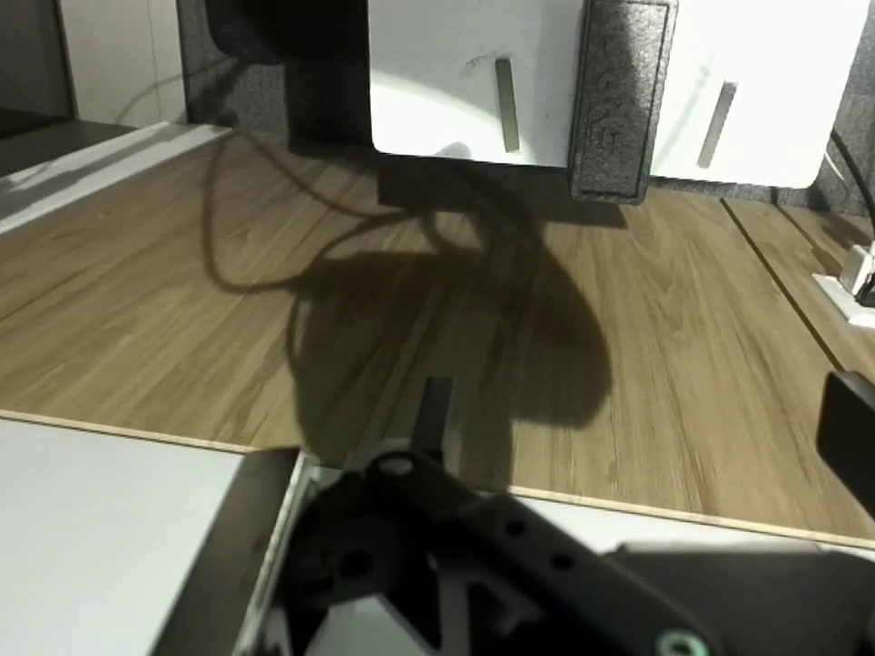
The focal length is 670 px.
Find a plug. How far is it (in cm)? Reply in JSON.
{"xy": [858, 267], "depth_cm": 84.2}
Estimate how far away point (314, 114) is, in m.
1.25
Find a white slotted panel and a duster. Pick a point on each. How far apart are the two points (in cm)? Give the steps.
White slotted panel: pixel (762, 55), depth: about 40.4 cm
Duster: pixel (620, 108), depth: about 41.0 cm
Difference in the image plane: about 9.0 cm
Depth difference = 41.0 - 40.4 = 0.6 cm
Straight-line distance = sqrt(difference in the image plane^2 + depth difference^2) = sqrt(9.0^2 + 0.6^2) = 9.0 cm
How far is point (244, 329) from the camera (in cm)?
62.2
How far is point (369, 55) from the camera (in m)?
0.45
